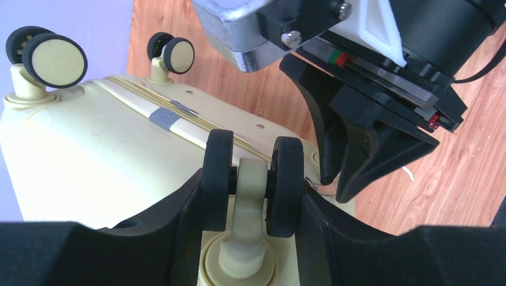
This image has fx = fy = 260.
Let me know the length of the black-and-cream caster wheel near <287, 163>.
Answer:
approx. 50 millimetres
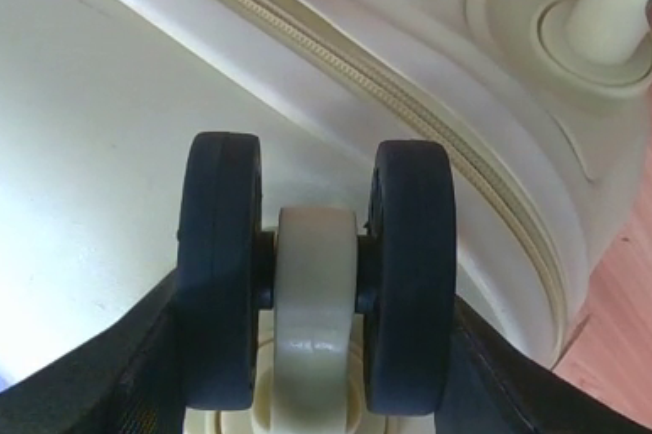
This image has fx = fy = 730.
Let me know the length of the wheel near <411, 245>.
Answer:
approx. 47 millimetres
